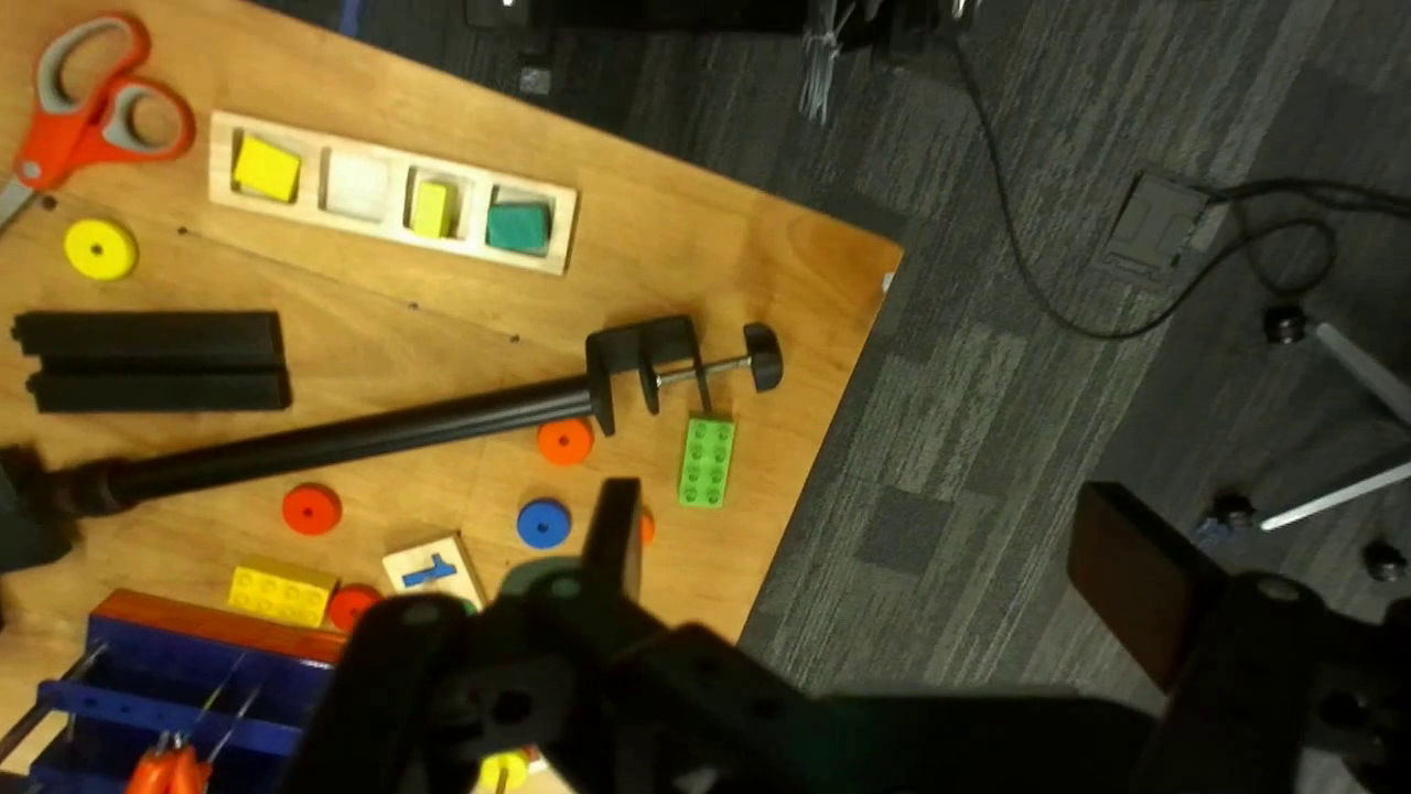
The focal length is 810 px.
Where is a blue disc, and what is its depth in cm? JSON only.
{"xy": [544, 524], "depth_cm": 58.2}
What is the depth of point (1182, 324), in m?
1.46
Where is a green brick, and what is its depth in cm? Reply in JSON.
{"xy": [707, 462], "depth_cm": 56.4}
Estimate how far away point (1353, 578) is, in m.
1.68
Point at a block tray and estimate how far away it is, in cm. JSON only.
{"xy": [381, 226], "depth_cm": 49.7}
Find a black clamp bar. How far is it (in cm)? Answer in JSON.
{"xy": [440, 429], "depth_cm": 51.8}
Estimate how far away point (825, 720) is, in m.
0.08
